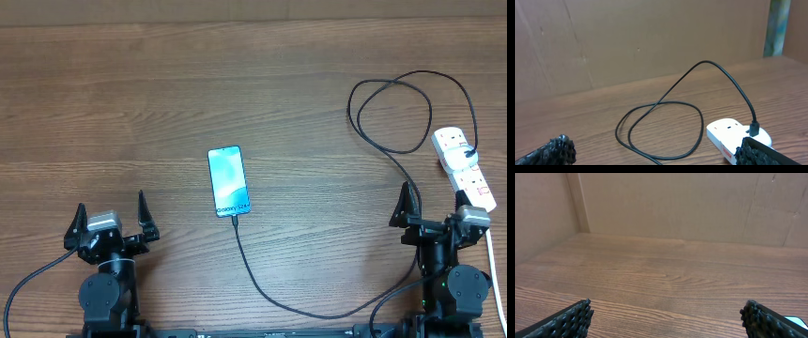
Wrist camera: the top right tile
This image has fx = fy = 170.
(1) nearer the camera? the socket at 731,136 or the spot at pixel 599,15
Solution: The socket at 731,136
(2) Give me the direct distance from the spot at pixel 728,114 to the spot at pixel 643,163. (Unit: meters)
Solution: 0.220 m
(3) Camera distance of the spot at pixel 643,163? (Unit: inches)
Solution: 11.8 in
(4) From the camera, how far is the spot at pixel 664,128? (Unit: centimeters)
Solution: 37.7 cm
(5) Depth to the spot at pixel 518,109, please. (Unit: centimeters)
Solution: 56.0 cm
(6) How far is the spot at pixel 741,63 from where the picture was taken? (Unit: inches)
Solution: 25.2 in
